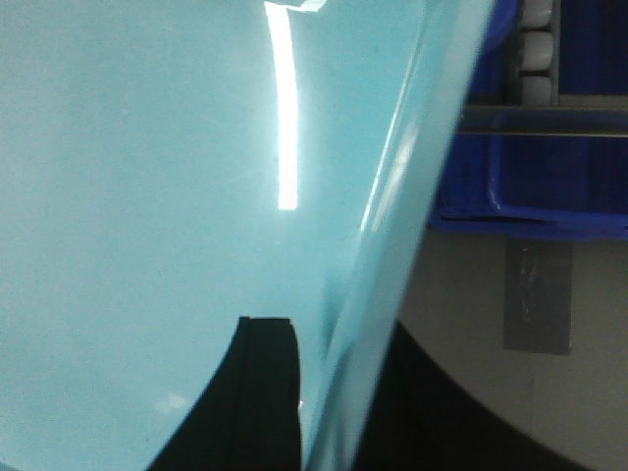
* **real distance the plate at <147, 195> to the spot at pixel <322, 384> (m):** 0.10
* **3D dist the spot at pixel <478, 411> to the spot at pixel <77, 359> (m):** 0.17
* **the plate at <147, 195> depth (m):** 0.20
* **the spot at pixel <202, 449>-the spot at pixel <69, 63> closer to camera:** spot at pixel <202, 449>
* **the spot at pixel <322, 384> distance from lens (m):** 0.16
* **the spot at pixel <478, 411> distance to camera (m):** 0.07
* **greater camera distance (the spot at pixel <77, 359>, the spot at pixel <498, 284>):** spot at pixel <498, 284>
* **distance between the spot at pixel <498, 284> and the spot at pixel <202, 449> (m):** 1.02
